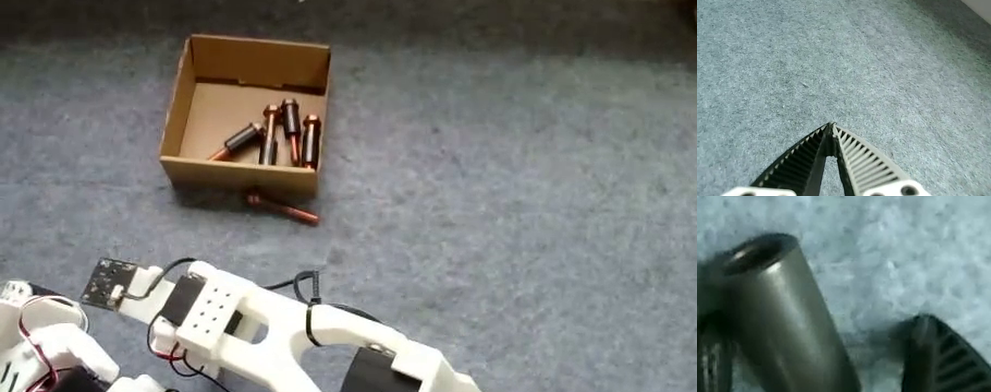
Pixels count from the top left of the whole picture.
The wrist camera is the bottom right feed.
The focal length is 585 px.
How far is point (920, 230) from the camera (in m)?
0.11
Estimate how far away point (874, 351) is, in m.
0.12
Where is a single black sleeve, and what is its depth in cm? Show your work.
Position in the image: (782, 329)
Endpoints: (743, 353), (829, 314)
Size in pixels = sqrt((829 - 743)**2 + (353 - 314)**2) = 94 px
Physical size ~ 1.7 cm
Depth = focal length * physical size / size in pixels = 585 * 1.7 / 94 = 10.6 cm
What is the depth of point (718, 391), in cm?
10.8
